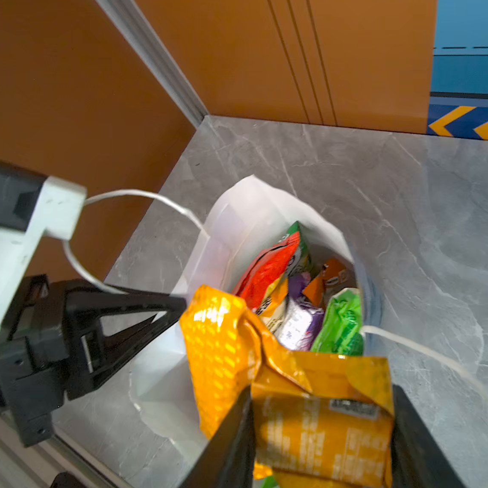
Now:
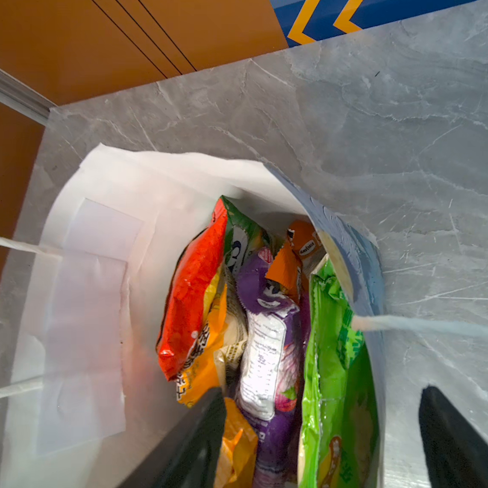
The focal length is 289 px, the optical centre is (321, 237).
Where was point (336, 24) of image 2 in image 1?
[477, 129]
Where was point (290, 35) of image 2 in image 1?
[432, 125]
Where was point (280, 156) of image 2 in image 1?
[402, 224]
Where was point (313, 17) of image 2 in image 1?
[459, 119]
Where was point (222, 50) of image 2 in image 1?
[368, 118]
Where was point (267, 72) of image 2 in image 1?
[404, 148]
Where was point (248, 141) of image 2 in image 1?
[375, 201]
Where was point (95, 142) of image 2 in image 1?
[237, 155]
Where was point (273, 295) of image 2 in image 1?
moved
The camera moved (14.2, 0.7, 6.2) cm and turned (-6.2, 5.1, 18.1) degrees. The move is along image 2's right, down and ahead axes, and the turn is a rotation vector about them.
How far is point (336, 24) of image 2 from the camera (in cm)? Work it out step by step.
Match in image 1: (477, 129)
Lens distortion: small, but non-square pixels can throw off triangulation
Depth by eye ~ 48.5 cm
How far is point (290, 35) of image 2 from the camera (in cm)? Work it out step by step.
Match in image 1: (432, 125)
Lens distortion: small, but non-square pixels can throw off triangulation
Depth by eye ~ 50.8 cm
